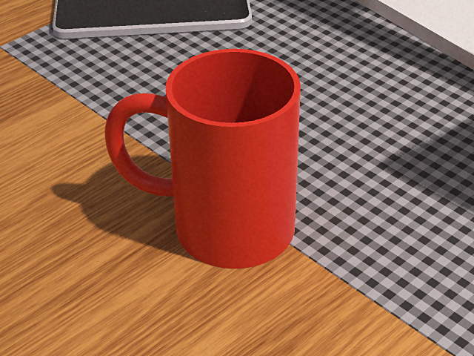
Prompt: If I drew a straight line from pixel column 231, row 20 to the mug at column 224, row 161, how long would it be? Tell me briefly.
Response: Straight line: 9.7in.

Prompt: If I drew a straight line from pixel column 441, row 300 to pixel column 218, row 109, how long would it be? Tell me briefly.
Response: Straight line: 6.1in.

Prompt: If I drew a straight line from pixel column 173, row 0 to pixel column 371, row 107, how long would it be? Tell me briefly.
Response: Straight line: 7.2in.

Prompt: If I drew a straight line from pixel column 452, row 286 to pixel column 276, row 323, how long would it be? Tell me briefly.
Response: Straight line: 3.7in.

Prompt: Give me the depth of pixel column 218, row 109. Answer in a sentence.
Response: I'd estimate 19.7in.

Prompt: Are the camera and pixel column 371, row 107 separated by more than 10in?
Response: yep

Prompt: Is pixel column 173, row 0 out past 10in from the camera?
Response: yep

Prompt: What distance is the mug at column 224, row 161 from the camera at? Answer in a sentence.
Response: Its depth is about 17.4in.

